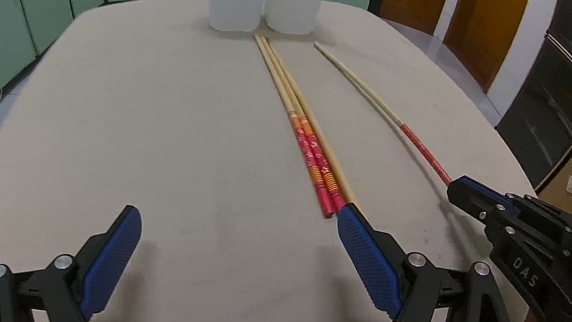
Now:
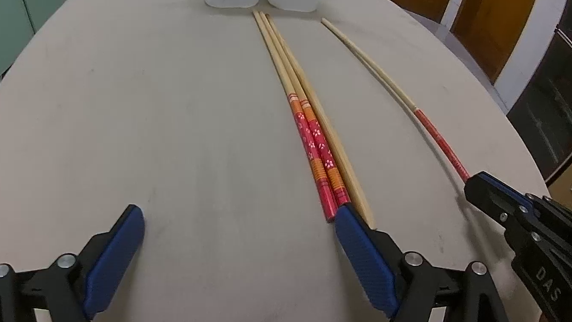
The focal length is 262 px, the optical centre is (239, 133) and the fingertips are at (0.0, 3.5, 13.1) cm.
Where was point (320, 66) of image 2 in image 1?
[315, 86]
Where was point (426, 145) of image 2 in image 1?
[409, 156]
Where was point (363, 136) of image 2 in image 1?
[354, 148]
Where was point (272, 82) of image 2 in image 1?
[273, 101]
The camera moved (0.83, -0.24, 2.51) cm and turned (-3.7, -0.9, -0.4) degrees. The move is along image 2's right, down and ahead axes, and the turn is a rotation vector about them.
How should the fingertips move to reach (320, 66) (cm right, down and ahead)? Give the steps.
Same point in image 1: (315, 86)
Lens distortion: small
Corrected for the turn = (315, 86) rotated by (3.7, 0.9, 0.4) degrees = (321, 69)
Shift in y = 69 − 66 = 3 px, too small to triangulate
Depth ≈ 20.8 cm
Right of the camera ≈ 6.8 cm
Down from the camera ≈ -5.6 cm
From the fingertips = (right, down, depth) − fingertips = (6.8, -5.6, 20.8) − (0.0, 3.5, 13.1) = (6.8, -9.1, 7.7) cm
Between the fingers? no
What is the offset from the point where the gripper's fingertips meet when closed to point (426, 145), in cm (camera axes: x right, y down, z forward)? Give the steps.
Same point in image 1: (409, 156)
Lens distortion: too large to triangulate
Depth ≈ 15.8 cm
Right of the camera ≈ 13.9 cm
Down from the camera ≈ 0.9 cm
From the fingertips = (right, down, depth) − fingertips = (13.9, 0.9, 15.8) − (0.0, 3.5, 13.1) = (13.9, -2.6, 2.7) cm
Between the fingers? no
